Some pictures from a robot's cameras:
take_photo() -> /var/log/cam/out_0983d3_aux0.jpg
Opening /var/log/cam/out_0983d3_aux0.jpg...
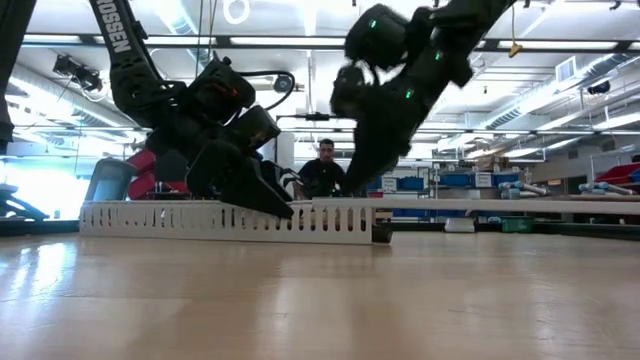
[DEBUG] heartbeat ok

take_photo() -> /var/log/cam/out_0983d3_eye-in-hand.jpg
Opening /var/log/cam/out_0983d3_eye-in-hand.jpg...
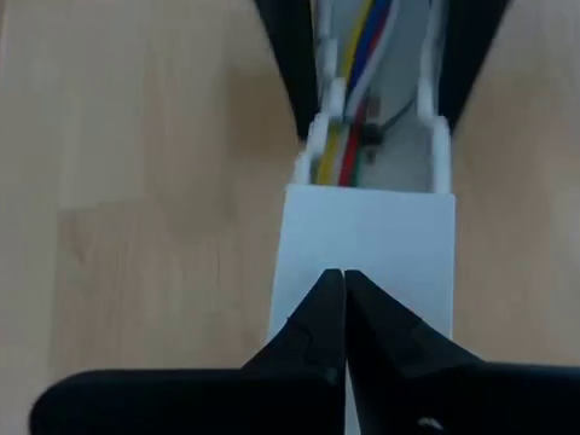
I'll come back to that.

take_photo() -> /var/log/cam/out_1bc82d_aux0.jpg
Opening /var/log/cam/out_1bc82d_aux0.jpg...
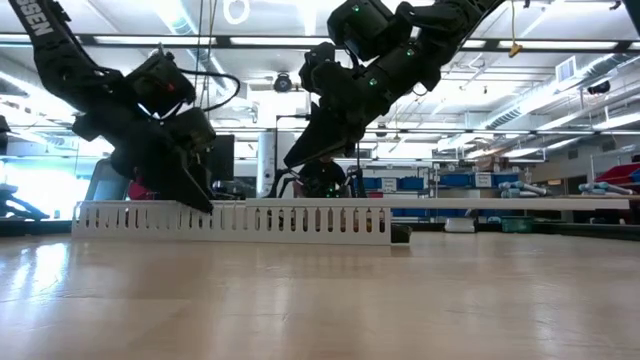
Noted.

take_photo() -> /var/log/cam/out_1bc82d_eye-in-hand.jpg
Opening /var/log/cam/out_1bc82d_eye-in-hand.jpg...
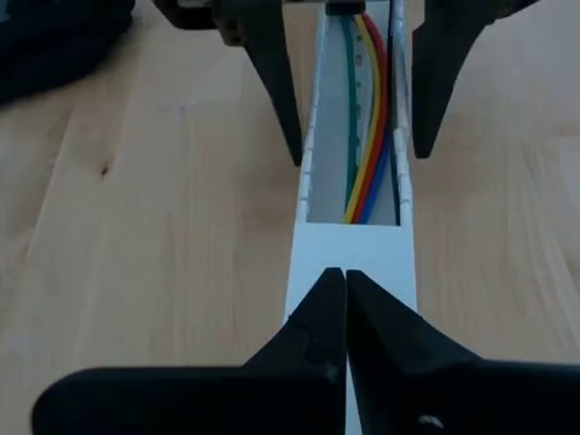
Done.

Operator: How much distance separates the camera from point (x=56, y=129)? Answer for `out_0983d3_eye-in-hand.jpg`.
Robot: 20.9 centimetres, roughly.
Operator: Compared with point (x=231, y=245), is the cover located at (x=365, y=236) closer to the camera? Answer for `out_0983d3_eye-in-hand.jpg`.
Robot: yes
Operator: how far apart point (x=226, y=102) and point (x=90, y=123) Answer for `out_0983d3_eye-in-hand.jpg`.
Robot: roughly 7.3 centimetres
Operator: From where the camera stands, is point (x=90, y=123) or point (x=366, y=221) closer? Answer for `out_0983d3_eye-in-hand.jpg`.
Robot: Point (x=366, y=221), it seems.
